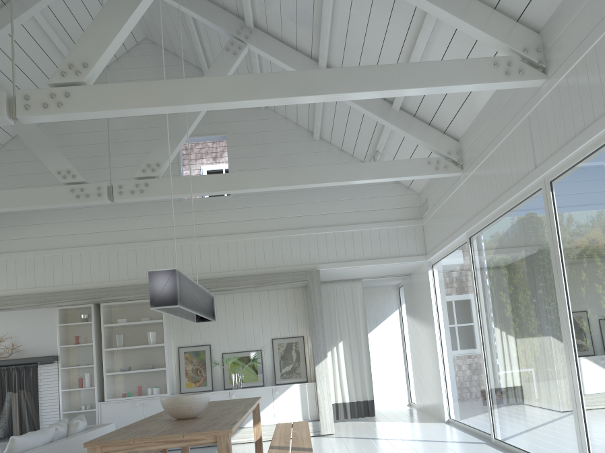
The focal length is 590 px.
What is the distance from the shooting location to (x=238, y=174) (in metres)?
6.83

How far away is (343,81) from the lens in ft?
15.0

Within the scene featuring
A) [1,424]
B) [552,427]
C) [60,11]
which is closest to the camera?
[552,427]

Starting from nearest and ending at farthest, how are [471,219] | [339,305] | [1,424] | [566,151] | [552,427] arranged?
[566,151]
[552,427]
[471,219]
[1,424]
[339,305]

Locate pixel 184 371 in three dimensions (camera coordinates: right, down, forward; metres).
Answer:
(-1.79, 2.20, 8.88)

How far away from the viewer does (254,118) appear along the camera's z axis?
9.42 metres

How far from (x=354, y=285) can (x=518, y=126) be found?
17.9ft

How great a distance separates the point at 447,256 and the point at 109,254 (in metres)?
4.93

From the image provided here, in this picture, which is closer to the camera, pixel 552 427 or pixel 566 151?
pixel 566 151

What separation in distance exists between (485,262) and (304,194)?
351 cm

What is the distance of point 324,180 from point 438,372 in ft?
12.3

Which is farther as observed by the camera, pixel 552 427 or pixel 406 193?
pixel 406 193

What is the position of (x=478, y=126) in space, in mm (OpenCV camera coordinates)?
(1826, -1038, 6250)

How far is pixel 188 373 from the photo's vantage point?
8867 millimetres

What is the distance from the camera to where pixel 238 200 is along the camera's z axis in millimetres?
9129

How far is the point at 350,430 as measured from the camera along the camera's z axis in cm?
862

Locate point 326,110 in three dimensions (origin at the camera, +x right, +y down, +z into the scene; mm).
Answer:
(330, -1585, 8305)

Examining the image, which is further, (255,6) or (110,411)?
(110,411)

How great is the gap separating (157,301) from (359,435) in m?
4.87

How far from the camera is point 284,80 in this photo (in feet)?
15.0

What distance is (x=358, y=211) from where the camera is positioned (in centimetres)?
911

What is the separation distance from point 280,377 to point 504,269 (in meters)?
4.26

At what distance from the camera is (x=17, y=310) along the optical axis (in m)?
8.86
